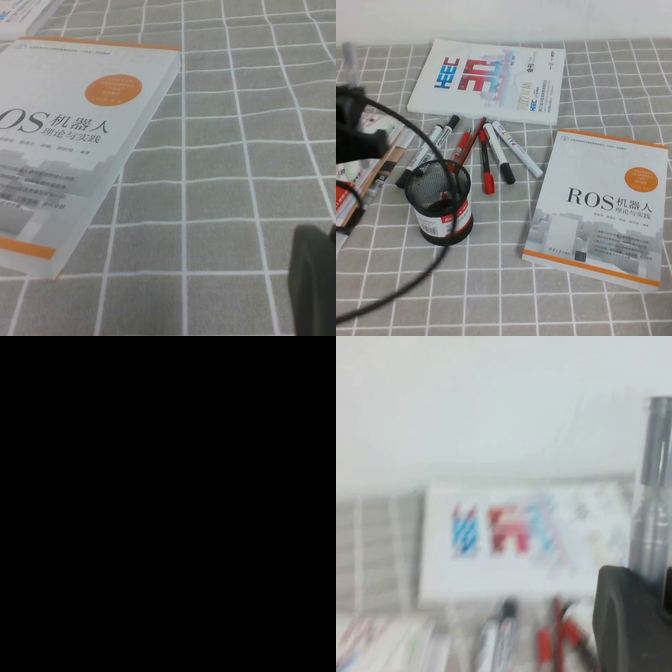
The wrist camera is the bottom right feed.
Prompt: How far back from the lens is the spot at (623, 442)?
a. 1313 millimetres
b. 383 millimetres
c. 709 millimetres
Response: c

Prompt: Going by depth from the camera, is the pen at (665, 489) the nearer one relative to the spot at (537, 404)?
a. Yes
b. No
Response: a

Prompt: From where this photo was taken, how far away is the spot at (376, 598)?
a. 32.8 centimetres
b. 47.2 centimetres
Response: b

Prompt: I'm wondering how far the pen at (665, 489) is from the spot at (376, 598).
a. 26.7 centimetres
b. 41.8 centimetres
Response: b

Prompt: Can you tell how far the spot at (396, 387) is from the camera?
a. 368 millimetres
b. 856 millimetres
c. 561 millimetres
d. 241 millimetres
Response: c

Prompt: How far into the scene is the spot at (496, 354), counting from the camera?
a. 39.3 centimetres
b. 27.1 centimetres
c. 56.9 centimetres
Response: c

